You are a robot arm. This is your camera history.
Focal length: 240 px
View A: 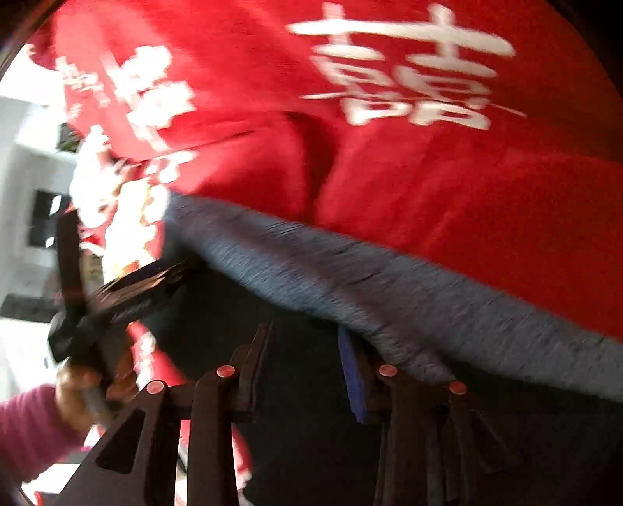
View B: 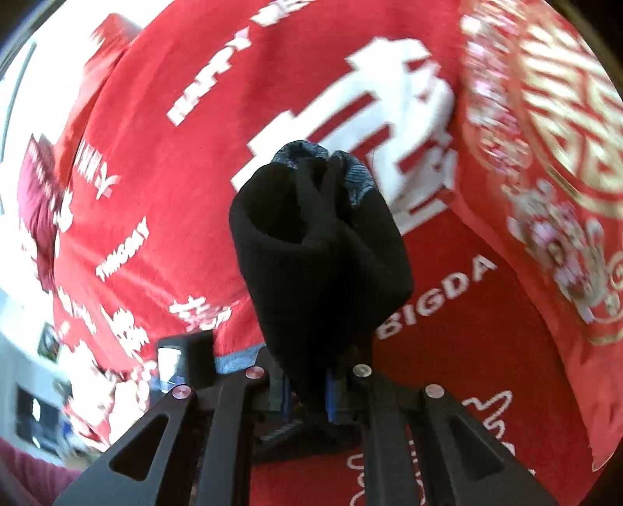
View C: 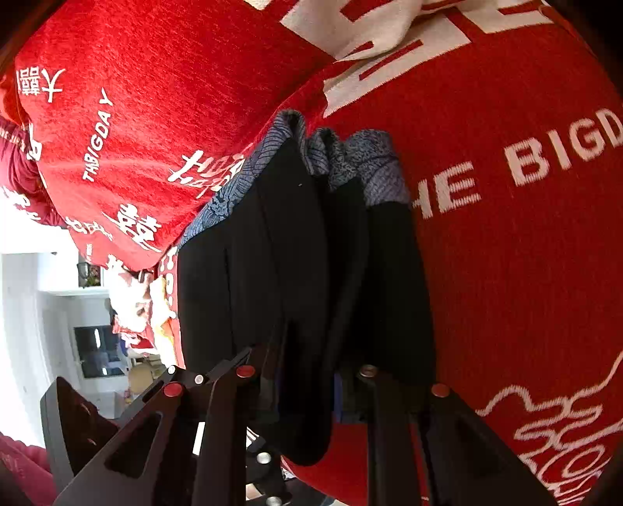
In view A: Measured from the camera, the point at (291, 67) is 149 mm away.
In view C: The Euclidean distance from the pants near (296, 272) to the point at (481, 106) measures 164 mm.
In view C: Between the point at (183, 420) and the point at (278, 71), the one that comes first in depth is the point at (183, 420).
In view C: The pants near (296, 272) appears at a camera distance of 128 mm.
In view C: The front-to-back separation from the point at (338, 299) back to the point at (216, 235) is 105 mm.
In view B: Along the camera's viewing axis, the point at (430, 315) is 210 mm out.
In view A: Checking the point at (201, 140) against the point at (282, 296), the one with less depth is the point at (282, 296).
